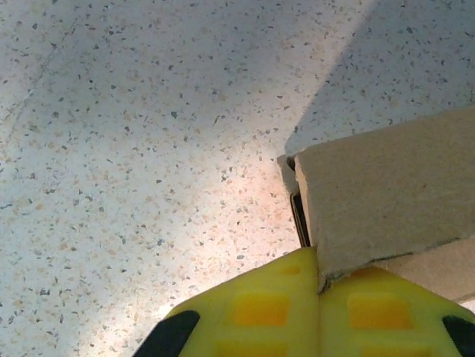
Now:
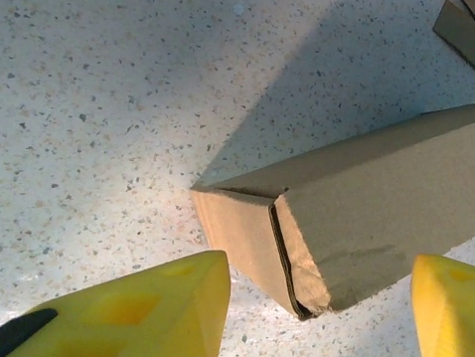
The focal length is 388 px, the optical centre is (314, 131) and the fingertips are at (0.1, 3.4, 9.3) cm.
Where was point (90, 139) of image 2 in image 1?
[183, 135]
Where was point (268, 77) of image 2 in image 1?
[350, 44]
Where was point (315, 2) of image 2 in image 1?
out of view
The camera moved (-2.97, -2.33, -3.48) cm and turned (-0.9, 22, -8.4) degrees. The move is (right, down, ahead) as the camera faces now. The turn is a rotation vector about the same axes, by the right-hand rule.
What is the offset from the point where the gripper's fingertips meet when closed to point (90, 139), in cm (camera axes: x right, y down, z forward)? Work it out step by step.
In image 1: (183, 135)
Lens distortion: small
With the camera's turn undone = (183, 135) rotated by (0.9, -22, 8.4) degrees = (-17, 92)
Disparity in x = -17 - 90 = -107 px
Pixels from centre = -17 - 314 = -331 px
Depth = (focal length * move right - pixels from centre * move ahead) / disparity = (388 * (-2.97) - (-331) * (-3.48)) / (-107) = (-1152.36 - 1151.88) / (-107) = -2304.24 / (-107) = 21.5 cm
Right of the camera = (x - centre x) * depth / focal length = (90 - 314) * 21.5 / 388 = -12.4 cm
Down from the camera = (y - centre y) * depth / focal length = (139 - 131) * 21.5 / 388 = 0.4 cm
Offset = (right, down, depth) - fingertips = (-12.4, 0.4, 21.5) - (0.1, 3.4, 9.3) = (-12.5, -3.0, 12.2) cm
Is that point where the fingertips would close? no
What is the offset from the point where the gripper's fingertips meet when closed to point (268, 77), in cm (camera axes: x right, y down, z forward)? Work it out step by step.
In image 1: (350, 44)
Lens distortion: small
With the camera's turn undone = (350, 44) rotated by (0.9, -22, 8.4) degrees = (212, 30)
Disparity in x = 212 - 268 = -56 px
Pixels from centre = 212 - 314 = -102 px
Depth = (focal length * move right - pixels from centre * move ahead) / disparity = (388 * (-2.97) - (-102) * (-3.48)) / (-56) = (-1152.36 - 354.96) / (-56) = -1507.32 / (-56) = 26.9 cm
Right of the camera = (x - centre x) * depth / focal length = (268 - 314) * 26.9 / 388 = -3.2 cm
Down from the camera = (y - centre y) * depth / focal length = (77 - 131) * 26.9 / 388 = -3.7 cm
Offset = (right, down, depth) - fingertips = (-3.2, -3.7, 26.9) - (0.1, 3.4, 9.3) = (-3.3, -7.1, 17.6) cm
Is that point where the fingertips would close? no
